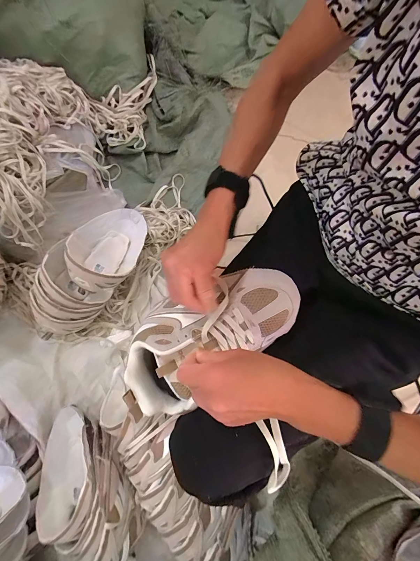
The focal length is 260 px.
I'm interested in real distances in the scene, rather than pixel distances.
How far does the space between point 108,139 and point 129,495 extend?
945 millimetres

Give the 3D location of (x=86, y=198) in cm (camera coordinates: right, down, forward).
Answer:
(-34.4, -22.8, 73.1)

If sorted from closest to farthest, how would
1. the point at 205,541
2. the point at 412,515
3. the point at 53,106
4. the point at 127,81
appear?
the point at 412,515 < the point at 205,541 < the point at 53,106 < the point at 127,81

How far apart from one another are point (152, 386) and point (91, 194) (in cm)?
60.9

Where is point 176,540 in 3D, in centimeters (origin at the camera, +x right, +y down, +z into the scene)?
(-6.2, 48.1, 48.6)

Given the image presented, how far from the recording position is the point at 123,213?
707mm

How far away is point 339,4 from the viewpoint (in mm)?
212

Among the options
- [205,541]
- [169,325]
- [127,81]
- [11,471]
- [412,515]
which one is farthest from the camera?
[127,81]

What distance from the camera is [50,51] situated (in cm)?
69.9

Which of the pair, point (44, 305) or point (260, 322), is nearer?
point (260, 322)

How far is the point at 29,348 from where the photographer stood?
0.696 meters

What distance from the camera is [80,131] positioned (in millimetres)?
750

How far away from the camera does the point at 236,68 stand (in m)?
0.830

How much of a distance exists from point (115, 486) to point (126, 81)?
1048 mm

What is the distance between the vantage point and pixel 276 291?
33.4cm

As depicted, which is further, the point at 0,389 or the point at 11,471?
the point at 0,389

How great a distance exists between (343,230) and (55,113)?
2.614 feet

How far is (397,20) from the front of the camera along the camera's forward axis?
18.7 cm

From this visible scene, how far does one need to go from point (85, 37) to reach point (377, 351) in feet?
3.108

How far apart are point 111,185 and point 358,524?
0.920 m

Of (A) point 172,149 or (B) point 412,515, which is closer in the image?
(B) point 412,515

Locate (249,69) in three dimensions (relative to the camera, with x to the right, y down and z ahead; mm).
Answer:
(126, -676, 843)

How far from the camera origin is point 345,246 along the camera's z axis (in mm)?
349
